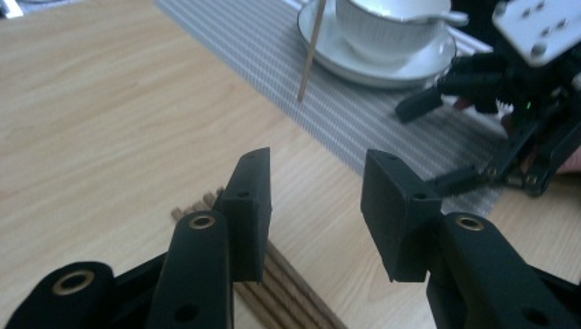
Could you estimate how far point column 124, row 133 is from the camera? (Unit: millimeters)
About 255mm.

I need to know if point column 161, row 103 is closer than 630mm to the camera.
yep

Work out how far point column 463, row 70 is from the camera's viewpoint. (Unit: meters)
0.26m or so.

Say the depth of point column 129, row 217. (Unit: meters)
I'd estimate 0.21m.

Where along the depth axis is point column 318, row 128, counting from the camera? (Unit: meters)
0.28m or so.

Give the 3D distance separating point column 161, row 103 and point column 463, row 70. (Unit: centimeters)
Straight line: 27cm.

